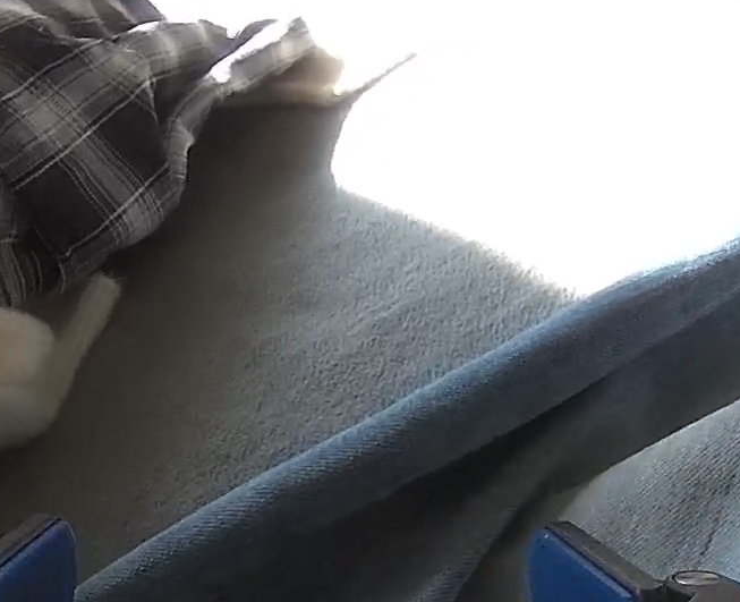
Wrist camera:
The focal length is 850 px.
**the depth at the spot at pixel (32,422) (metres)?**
0.270

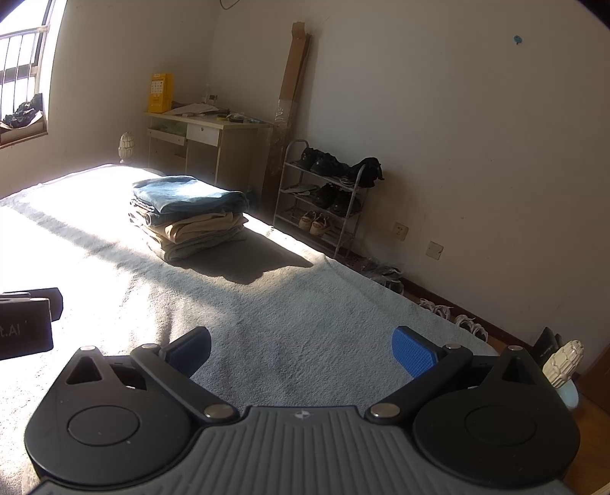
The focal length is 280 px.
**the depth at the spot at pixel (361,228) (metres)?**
1.566

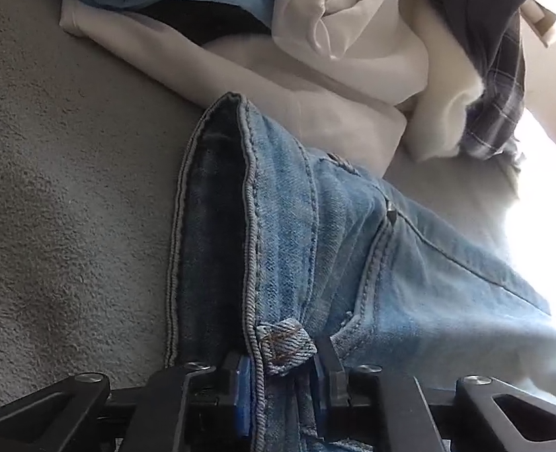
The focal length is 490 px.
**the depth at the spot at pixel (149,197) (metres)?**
0.180

